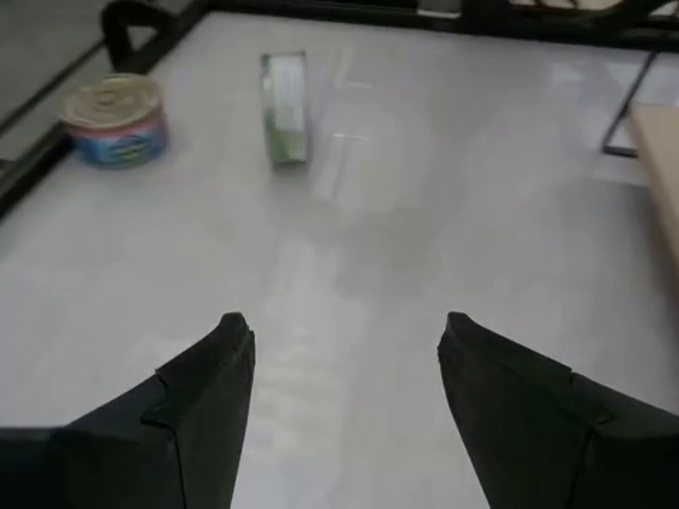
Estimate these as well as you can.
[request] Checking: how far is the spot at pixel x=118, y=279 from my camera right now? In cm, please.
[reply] about 30.0 cm
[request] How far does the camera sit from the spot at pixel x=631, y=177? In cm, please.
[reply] about 41.0 cm
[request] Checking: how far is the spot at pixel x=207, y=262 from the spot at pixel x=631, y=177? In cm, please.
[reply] about 36.1 cm
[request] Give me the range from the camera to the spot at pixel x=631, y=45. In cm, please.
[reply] about 58.8 cm
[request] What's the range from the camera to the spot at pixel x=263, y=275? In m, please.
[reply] about 0.312 m
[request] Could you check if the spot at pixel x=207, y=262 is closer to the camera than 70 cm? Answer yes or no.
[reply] yes
